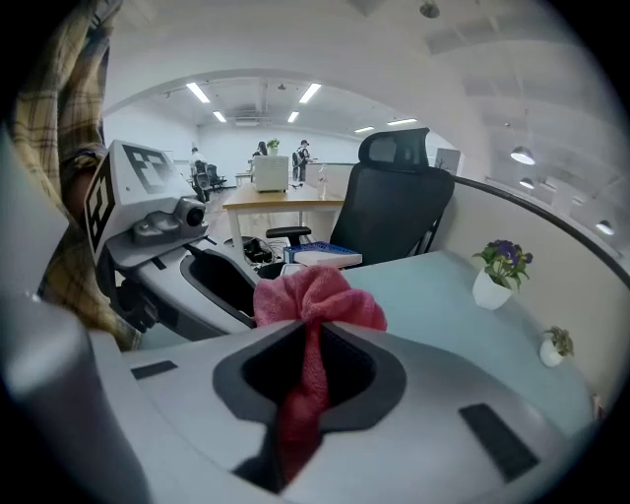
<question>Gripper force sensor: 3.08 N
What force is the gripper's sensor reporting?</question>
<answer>The gripper's force sensor reads 3.08 N.</answer>
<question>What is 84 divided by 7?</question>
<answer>It is 12.</answer>
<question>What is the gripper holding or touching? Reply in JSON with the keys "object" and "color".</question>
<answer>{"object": "cloth", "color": "reddish pink"}</answer>
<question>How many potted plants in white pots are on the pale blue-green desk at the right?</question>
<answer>There are two potted plants on the desk.</answer>
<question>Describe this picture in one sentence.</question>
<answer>A wide-angle view from a gripper shows a reddish-pink cloth in its jaws, with a pale blue-green desk, a black office chair, another gripper-like device and a bright office behind.</answer>
<question>Camera distance of the cloth at (315, 296)? [millimetres] Digits only.</question>
<answer>112</answer>
